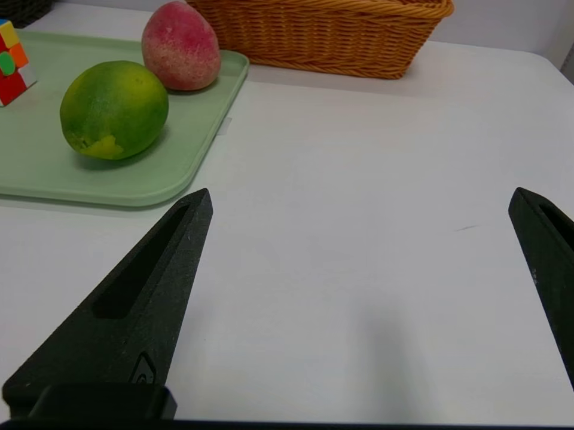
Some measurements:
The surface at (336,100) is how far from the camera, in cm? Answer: The surface at (336,100) is at a depth of 39.9 centimetres.
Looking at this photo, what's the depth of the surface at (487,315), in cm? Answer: From the viewpoint of this photo, the surface at (487,315) is 21.0 centimetres away.
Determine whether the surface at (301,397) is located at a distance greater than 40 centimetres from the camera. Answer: Nope
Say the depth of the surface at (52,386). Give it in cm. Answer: Relative to the camera, the surface at (52,386) sits at a depth of 6.0 centimetres.
